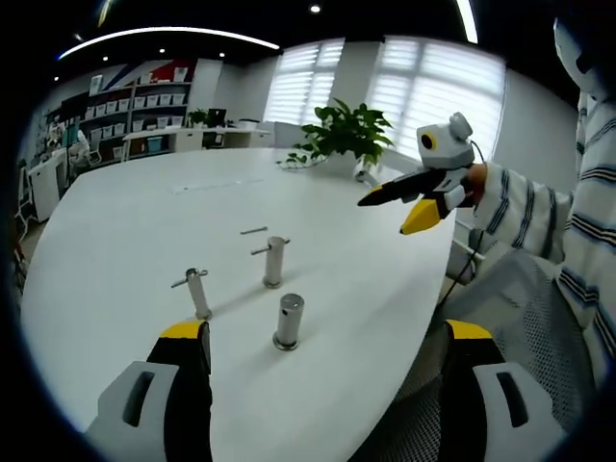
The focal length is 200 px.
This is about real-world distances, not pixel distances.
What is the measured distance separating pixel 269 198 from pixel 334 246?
0.23m

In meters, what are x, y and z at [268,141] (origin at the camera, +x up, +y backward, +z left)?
(1.569, -3.077, 0.899)

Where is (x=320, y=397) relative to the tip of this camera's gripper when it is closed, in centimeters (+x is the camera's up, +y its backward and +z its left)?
(-8.7, -2.5, 0.5)

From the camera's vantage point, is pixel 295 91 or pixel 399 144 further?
pixel 295 91

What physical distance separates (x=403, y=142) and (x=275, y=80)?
10.419 ft

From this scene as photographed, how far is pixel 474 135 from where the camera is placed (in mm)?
1609

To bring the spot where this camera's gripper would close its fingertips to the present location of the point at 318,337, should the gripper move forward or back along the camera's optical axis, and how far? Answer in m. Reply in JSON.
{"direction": "forward", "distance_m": 0.085}

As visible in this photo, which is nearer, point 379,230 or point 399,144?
point 379,230

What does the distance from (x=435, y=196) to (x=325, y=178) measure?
65.6 centimetres

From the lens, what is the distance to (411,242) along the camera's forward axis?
469mm

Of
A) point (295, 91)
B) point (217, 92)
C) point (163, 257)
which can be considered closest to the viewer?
point (163, 257)

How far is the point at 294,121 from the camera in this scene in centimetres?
328.4

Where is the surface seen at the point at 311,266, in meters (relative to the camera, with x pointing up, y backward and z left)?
(-0.046, -0.305, 0.016)

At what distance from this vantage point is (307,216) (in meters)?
0.45

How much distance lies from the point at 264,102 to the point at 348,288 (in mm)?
4749

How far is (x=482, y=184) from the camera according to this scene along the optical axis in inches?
8.20

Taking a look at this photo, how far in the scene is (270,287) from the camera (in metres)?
0.24

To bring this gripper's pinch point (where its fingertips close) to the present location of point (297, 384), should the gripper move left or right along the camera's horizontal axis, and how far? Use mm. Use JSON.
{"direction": "left", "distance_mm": 25}

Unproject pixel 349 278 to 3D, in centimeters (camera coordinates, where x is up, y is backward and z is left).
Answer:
(-6.4, -30.0, -4.2)

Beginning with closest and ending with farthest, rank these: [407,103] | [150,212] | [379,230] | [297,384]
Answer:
[297,384]
[150,212]
[379,230]
[407,103]

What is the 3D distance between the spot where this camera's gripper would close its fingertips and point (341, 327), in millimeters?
115

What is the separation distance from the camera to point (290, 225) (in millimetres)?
397

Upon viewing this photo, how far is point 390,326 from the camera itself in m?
0.23

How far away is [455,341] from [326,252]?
0.28 metres

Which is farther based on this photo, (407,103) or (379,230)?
(407,103)

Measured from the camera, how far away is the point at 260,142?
296.5 centimetres

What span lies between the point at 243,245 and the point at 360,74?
3068mm
